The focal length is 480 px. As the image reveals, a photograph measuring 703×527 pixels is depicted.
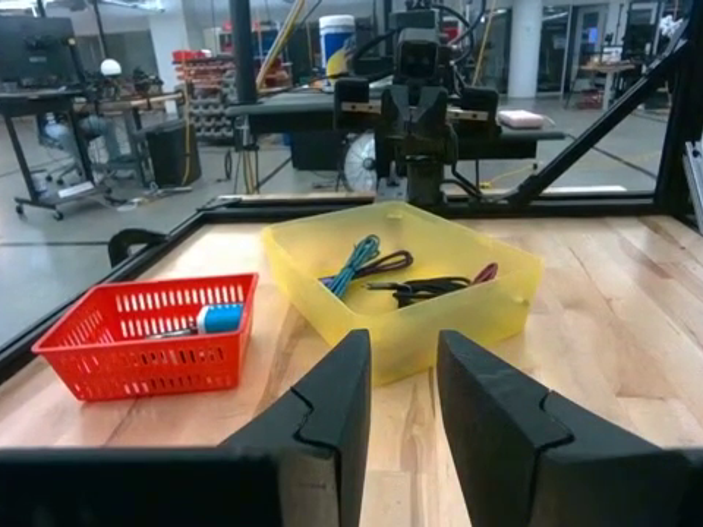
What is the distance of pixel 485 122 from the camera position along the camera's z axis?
56.9 centimetres

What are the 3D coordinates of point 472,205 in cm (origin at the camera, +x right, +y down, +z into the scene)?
(18.8, -9.0, 73.5)

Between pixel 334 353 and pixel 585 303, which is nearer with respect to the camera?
pixel 334 353

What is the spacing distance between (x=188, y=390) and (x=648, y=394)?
1.191 ft

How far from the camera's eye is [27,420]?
1.207ft

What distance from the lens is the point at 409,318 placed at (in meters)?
0.357

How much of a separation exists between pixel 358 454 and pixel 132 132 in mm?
3956

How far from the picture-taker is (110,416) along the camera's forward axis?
0.371 metres

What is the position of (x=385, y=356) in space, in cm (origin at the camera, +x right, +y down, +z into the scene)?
(2.7, 7.2, 36.4)

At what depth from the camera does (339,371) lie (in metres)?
0.082

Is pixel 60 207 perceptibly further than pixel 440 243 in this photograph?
Yes

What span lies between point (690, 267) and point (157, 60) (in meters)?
4.542

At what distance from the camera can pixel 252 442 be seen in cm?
5.9

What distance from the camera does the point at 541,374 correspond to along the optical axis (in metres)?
0.386

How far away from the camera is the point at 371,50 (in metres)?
0.555

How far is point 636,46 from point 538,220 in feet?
13.974

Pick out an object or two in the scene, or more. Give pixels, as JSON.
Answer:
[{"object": "black coiled cable", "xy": [423, 287]}]

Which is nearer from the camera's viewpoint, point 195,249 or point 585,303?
point 585,303
